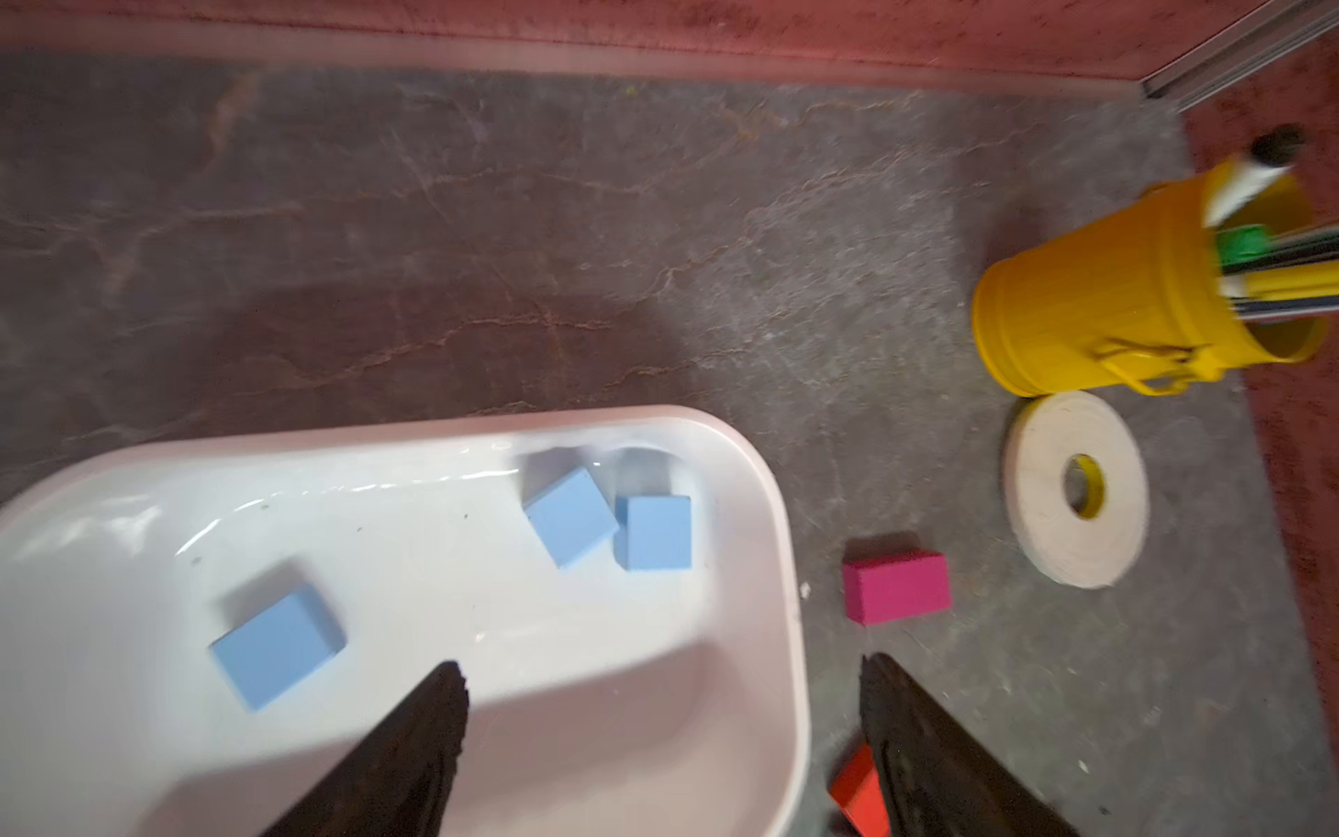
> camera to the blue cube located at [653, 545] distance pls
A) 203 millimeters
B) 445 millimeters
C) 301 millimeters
A) 203 millimeters
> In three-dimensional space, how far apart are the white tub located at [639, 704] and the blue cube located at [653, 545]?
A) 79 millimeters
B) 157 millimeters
A) 79 millimeters
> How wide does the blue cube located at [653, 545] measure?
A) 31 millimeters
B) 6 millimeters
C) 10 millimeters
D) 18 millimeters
A) 31 millimeters
